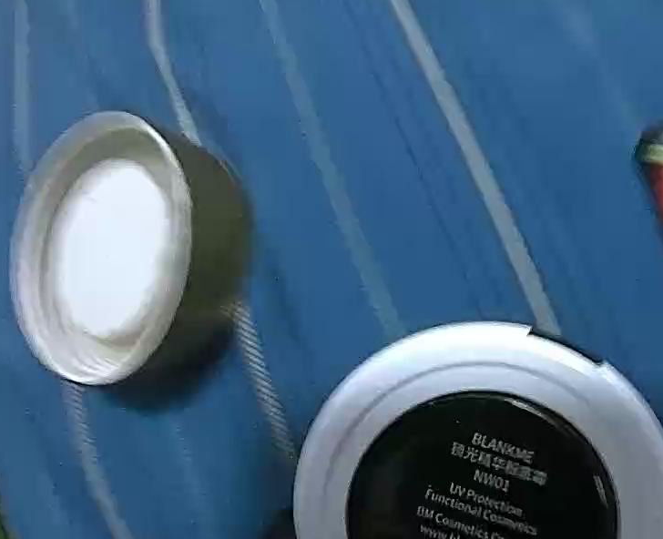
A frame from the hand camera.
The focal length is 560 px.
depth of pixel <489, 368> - 8.1 cm.
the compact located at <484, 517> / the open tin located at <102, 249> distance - 9.6 cm.
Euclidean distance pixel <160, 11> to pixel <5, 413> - 13.0 cm.
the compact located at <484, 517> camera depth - 7.8 cm.
